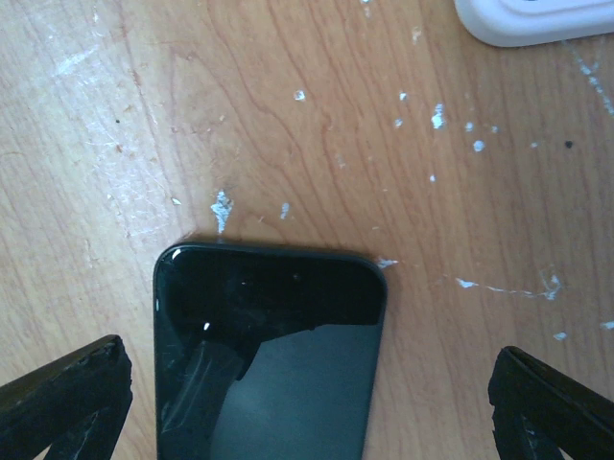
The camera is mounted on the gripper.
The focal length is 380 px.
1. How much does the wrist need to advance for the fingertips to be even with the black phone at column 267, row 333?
Still 2.3 centimetres.
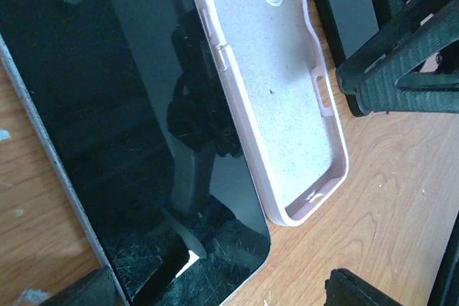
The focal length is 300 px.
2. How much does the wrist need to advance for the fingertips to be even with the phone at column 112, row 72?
Still 3.0 centimetres.
